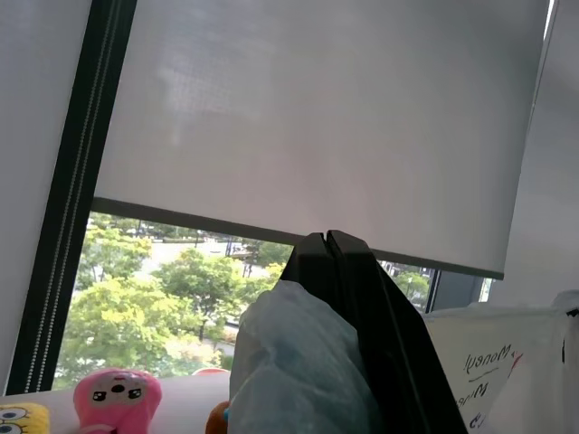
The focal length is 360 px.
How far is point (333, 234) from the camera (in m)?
0.094
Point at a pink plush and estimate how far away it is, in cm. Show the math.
Location: (117, 399)
Endpoints: (73, 400), (160, 400)
Size in pixels = 160 - 73 = 87 px
True size: about 8.9 cm
Distance = focal length * true size / size in pixels = 360 * 8.9 / 87 = 36.8 cm
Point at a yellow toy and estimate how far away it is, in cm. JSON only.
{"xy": [19, 419], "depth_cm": 32.1}
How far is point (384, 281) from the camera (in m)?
0.072
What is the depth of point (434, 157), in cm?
88.1
